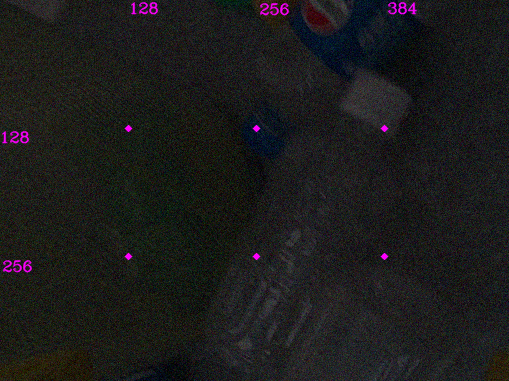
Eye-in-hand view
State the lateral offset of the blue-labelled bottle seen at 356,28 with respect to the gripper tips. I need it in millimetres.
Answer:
right 31
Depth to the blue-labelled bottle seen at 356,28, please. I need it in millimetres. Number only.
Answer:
176
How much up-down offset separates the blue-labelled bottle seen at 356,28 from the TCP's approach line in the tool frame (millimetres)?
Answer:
up 75
